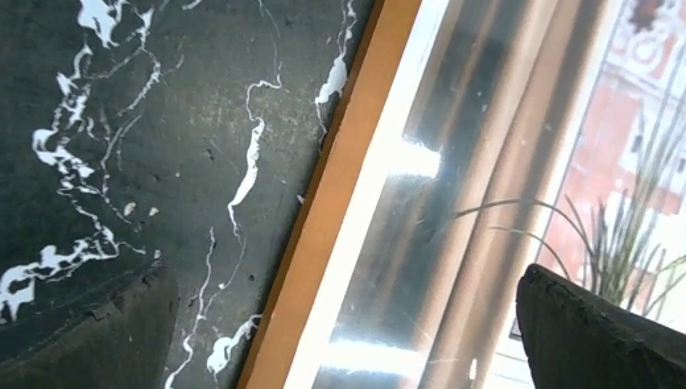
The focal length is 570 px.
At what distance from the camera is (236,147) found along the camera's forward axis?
30.5cm

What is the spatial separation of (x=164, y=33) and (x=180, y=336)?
0.157m

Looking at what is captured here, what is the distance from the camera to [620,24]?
1.187 ft

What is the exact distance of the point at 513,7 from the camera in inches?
13.38

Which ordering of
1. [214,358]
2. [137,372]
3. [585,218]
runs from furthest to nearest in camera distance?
[585,218] > [214,358] > [137,372]

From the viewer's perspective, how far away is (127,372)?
0.383ft

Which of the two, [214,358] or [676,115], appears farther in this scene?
[676,115]

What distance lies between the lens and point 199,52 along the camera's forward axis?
29.7 cm

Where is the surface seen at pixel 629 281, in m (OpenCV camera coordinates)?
(0.194, 0.059, 0.378)

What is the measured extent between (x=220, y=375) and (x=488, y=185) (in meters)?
0.189

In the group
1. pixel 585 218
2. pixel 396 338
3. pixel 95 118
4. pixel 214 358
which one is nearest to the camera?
pixel 95 118

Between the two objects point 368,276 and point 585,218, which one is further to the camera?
point 585,218

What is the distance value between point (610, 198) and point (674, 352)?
0.309 meters

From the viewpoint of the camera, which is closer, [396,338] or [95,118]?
[95,118]

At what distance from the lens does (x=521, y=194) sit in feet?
1.143

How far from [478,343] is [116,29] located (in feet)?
0.877

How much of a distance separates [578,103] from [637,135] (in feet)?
0.172

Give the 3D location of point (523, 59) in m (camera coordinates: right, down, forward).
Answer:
(0.109, -0.081, 0.343)

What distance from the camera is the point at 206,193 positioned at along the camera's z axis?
0.302 meters

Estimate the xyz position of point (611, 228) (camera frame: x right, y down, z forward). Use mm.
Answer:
(177, 23, 371)

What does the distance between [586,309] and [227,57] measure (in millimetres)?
240

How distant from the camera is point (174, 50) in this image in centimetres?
29.3

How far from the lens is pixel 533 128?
348mm
